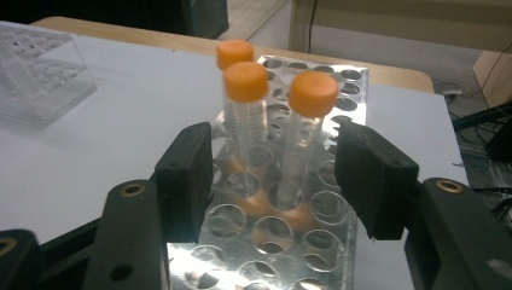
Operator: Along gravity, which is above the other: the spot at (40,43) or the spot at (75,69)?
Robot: The spot at (40,43).
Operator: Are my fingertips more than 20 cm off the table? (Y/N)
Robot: N.
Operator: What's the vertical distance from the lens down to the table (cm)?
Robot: 19.4 cm.
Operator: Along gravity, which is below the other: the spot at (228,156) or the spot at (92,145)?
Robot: The spot at (92,145).
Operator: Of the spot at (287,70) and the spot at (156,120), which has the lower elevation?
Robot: The spot at (156,120).
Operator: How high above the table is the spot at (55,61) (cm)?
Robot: 5.5 cm.
